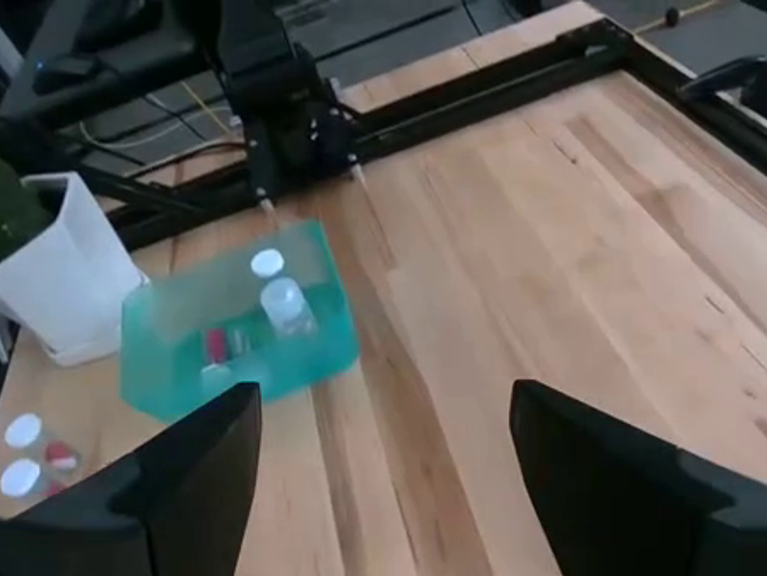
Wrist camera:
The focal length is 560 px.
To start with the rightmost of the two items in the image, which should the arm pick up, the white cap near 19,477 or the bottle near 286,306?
The bottle.

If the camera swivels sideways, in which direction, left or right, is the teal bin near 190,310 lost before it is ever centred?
Right.

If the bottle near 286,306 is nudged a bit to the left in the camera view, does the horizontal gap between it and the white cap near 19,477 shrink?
Yes.

